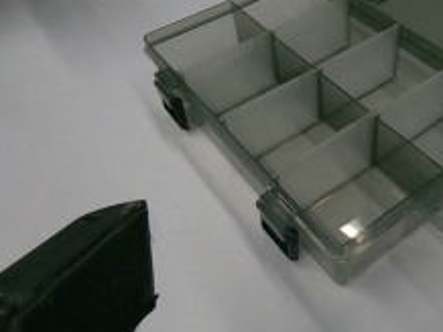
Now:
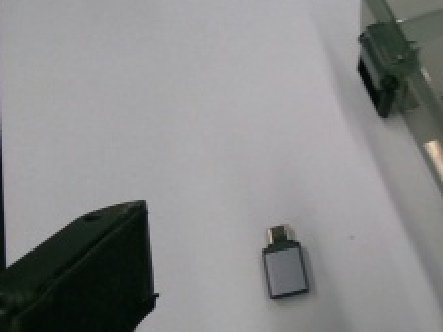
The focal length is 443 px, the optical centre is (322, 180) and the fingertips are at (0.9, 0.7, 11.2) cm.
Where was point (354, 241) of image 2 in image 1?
[177, 206]
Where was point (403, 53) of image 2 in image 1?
[177, 81]
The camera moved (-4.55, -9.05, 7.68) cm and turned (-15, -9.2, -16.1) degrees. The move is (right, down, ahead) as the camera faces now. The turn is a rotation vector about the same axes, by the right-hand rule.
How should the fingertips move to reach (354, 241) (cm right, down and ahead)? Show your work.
Same point in image 1: (177, 206)
Lens distortion: small
With the camera's turn undone = (177, 206) rotated by (15, 9.2, 16.1) degrees = (264, 60)
Disparity in y = 60 - 241 = -181 px
Pixels from centre = 60 - 180 = -120 px
Depth = (focal length * move down - pixels from centre * move ahead) / disparity = (443 * (-9.05) - (-120) * 7.68) / (-181) = (-4009.15 - (-921.6)) / (-181) = -3087.55 / (-181) = 17.1 cm
Right of the camera = (x - centre x) * depth / focal length = (354 - 322) * 17.1 / 443 = 1.2 cm
Down from the camera = (y - centre y) * depth / focal length = (241 - 180) * 17.1 / 443 = 2.4 cm
Offset = (right, down, depth) - fingertips = (1.2, 2.4, 17.1) - (0.9, 0.7, 11.2) = (0.3, 1.7, 5.9) cm
Would the fingertips close on that exact spot? no
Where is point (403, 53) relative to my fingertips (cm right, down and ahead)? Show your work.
Same point in image 1: (177, 81)
Lens distortion: small
With the camera's turn undone = (177, 81) rotated by (15, 9.2, 16.1) degrees = (293, -75)
Disparity in y = -75 - 53 = -128 px
Pixels from centre = -75 - 180 = -255 px
Depth = (focal length * move down - pixels from centre * move ahead) / disparity = (443 * (-9.05) - (-255) * 7.68) / (-128) = (-4009.15 - (-1958.4)) / (-128) = -2050.75 / (-128) = 16.0 cm
Right of the camera = (x - centre x) * depth / focal length = (403 - 322) * 16.0 / 443 = 2.9 cm
Down from the camera = (y - centre y) * depth / focal length = (53 - 180) * 16.0 / 443 = -4.6 cm
Offset = (right, down, depth) - fingertips = (2.9, -4.6, 16.0) - (0.9, 0.7, 11.2) = (2.0, -5.3, 4.8) cm
Would the fingertips close on that exact spot? no
